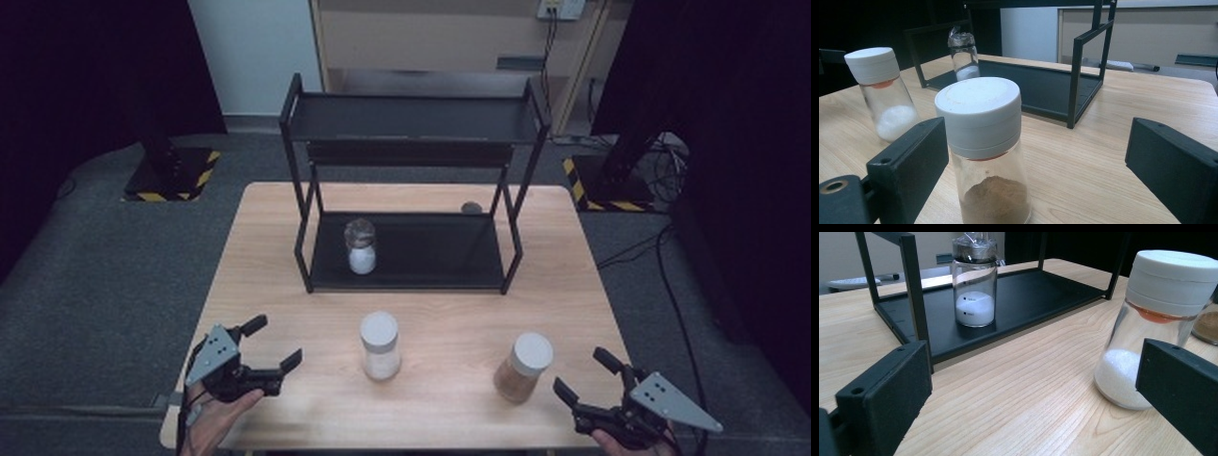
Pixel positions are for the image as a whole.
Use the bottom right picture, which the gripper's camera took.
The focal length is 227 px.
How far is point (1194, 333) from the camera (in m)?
0.395
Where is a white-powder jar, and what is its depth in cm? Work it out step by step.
Position in the image: (1153, 324)
Opposite edges: (1111, 401), (1185, 253)
Size in the image = √((1185 − 1111)² + (401 − 253)²) = 165 px
Real size ≈ 16.5 cm
Depth = focal length × real size ÷ size in the image = 227 × 16.5 ÷ 165 = 22.7 cm
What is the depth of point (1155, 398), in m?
0.088
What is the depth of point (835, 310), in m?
0.426
